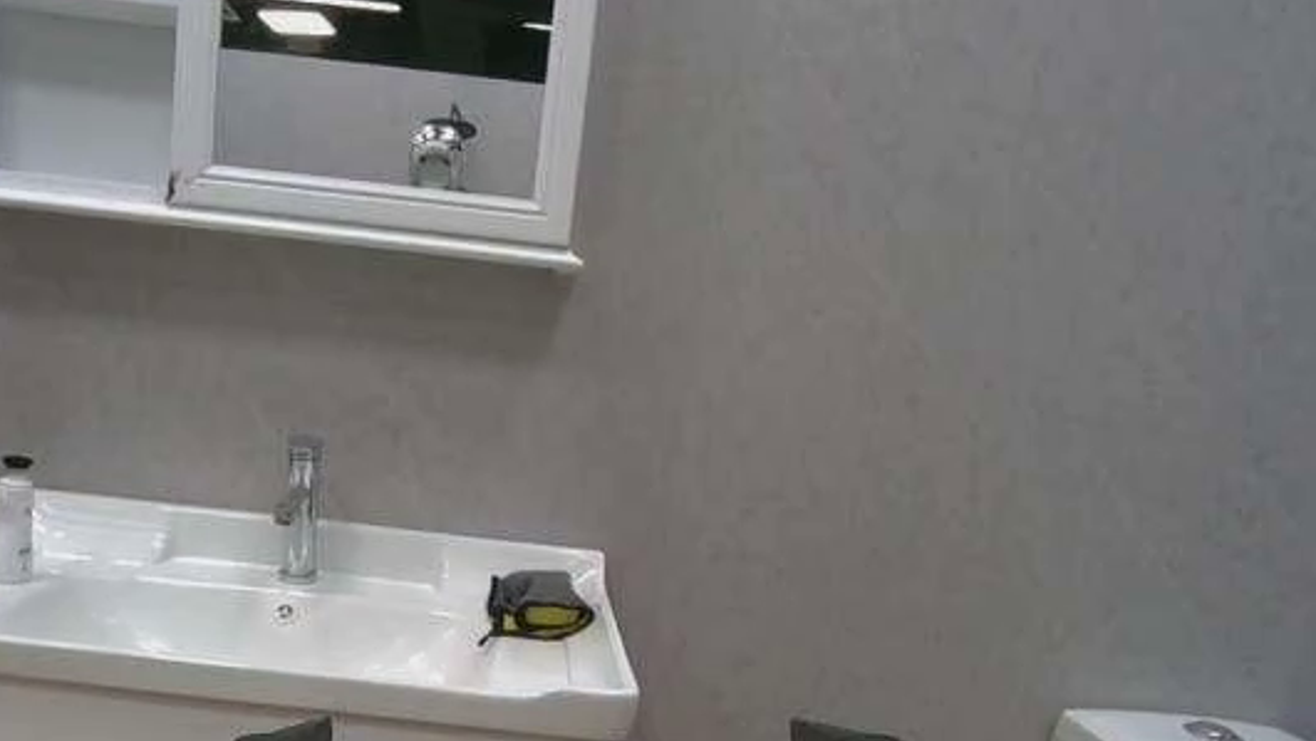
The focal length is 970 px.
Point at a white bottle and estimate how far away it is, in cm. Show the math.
Location: (13, 494)
Edges: (10, 583), (15, 454)
Size in the image = sqrt((15 - 10)**2 + (583 - 454)**2) = 129 px
True size ~ 15.1 cm
Depth = focal length * true size / size in the image = 970 * 15.1 / 129 = 113.5 cm
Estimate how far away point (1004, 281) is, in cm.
125.5
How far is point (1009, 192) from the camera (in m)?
1.23
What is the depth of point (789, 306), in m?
1.26
